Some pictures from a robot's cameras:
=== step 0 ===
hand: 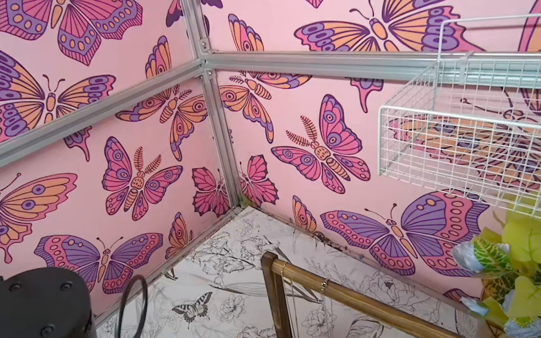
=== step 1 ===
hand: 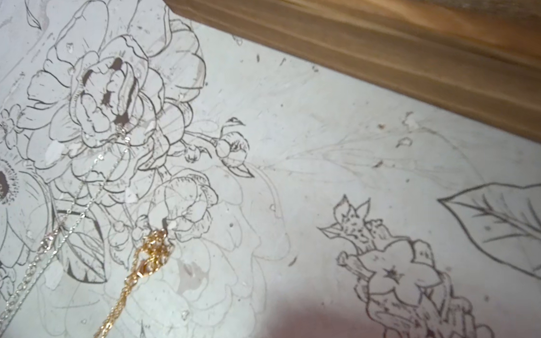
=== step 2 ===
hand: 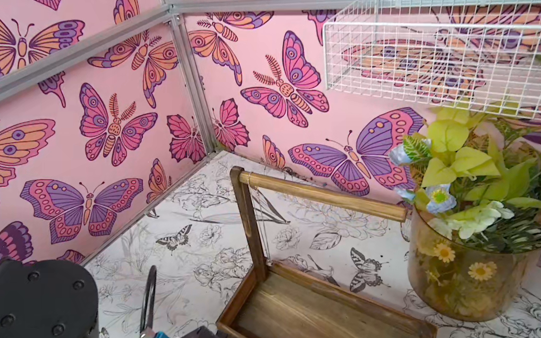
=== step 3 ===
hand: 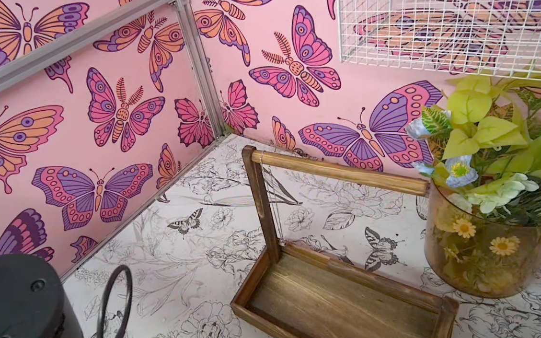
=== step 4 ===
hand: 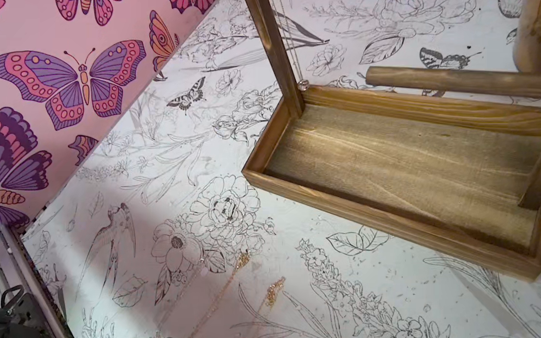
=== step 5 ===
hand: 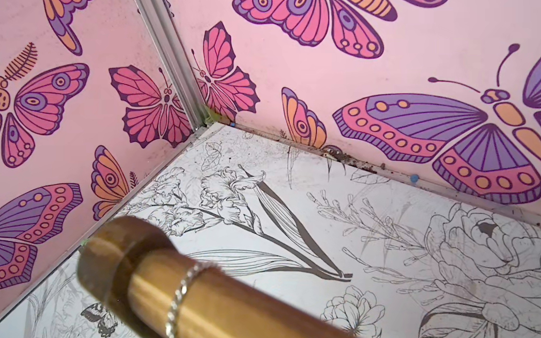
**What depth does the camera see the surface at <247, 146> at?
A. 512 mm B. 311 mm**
A

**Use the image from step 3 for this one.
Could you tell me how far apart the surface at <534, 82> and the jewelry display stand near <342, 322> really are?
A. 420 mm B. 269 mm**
A

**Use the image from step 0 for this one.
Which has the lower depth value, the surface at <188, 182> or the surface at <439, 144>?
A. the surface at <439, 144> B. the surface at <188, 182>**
A

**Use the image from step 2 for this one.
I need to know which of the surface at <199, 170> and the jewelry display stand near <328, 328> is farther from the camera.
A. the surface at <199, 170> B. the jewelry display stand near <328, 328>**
A

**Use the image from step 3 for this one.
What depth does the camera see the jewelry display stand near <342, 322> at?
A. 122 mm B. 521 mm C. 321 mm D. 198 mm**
B

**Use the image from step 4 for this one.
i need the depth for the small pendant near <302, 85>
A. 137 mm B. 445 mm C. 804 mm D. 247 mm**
B

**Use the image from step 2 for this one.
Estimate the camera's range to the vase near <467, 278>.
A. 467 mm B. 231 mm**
A

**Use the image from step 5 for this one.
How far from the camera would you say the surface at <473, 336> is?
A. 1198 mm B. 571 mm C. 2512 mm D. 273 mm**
D

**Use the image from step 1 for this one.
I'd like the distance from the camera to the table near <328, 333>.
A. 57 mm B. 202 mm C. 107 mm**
C

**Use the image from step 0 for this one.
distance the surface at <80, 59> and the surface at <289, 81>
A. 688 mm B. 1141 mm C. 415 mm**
C

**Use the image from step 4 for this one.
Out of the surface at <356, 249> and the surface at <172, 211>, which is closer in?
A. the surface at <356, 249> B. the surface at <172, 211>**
A

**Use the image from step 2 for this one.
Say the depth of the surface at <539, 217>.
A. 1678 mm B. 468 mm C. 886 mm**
B

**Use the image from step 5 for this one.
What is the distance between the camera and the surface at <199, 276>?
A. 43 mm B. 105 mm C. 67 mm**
C

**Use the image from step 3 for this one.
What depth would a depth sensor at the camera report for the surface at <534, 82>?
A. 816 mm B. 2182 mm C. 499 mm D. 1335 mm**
C

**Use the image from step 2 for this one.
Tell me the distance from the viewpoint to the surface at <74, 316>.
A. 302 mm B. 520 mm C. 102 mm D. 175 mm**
D

